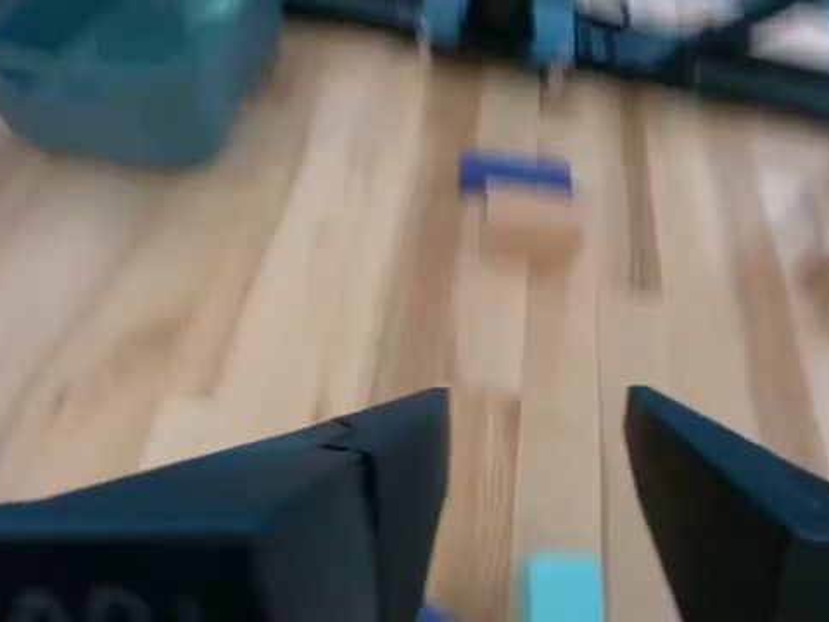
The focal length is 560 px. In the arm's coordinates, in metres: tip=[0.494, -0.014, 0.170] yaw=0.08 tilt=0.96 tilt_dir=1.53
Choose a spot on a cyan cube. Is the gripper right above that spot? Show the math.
Cyan cube: pixel (560, 584)
Spot straight below the gripper: (447, 575)
Gap right in the picture ≈ 0.045 m
Gap up in the picture ≈ -0.007 m
Picture right, in the arm's axes = (cos(yaw), sin(yaw)) = (cos(0.08), sin(0.08)) = (0.997, 0.080)
Picture up, in the arm's axes = (-sin(yaw), cos(yaw)) = (-0.080, 0.997)
Move = gap right · picture right + gap up · picture up = 0.045 · (0.997, 0.080) + (-0.007) · (-0.080, 0.997) = (0.045, -0.003) m
Goal = tip + move = (0.494, -0.014) + (0.045, -0.003) = (0.539, -0.017) m
Distance to move = √(0.045² + (-0.003)²) = 0.045 m
Lined up (within 0.02 m)? 0.045 ≥ 0.02, so no
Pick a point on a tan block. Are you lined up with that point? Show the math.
Tan block: pixel (531, 225)
Spot straight below the gripper: (447, 575)
Gap right in the picture ≈ 0.039 m
Gap up in the picture ≈ 0.189 m
Picture right, in the arm's axes = (cos(yaw), sin(yaw)) = (cos(0.08), sin(0.08)) = (0.997, 0.080)
Picture up, in the arm's axes = (-sin(yaw), cos(yaw)) = (-0.080, 0.997)
Move = gap right · picture right + gap up · picture up = 0.039 · (0.997, 0.080) + 0.189 · (-0.080, 0.997) = (0.024, 0.192) m
Goal = tip + move = (0.494, -0.014) + (0.024, 0.192) = (0.518, 0.178) m
Distance to move = √(0.024² + 0.192²) = 0.193 m
Lined up (within 0.02 m)? 0.193 ≥ 0.02, so no
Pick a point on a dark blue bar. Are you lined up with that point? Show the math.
Dark blue bar: pixel (517, 170)
Spot straight below the gripper: (447, 575)
Gap right in the picture ≈ 0.033 m
Gap up in the picture ≈ 0.239 m
Picture right, in the arm's axes = (cos(yaw), sin(yaw)) = (cos(0.08), sin(0.08)) = (0.997, 0.080)
Picture up, in the arm's axes = (-sin(yaw), cos(yaw)) = (-0.080, 0.997)
Move = gap right · picture right + gap up · picture up = 0.033 · (0.997, 0.080) + 0.239 · (-0.080, 0.997) = (0.014, 0.241) m
Goal = tip + move = (0.494, -0.014) + (0.014, 0.241) = (0.508, 0.227) m
Distance to move = √(0.014² + 0.241²) = 0.241 m
Lined up (within 0.02 m)? 0.241 ≥ 0.02, so no
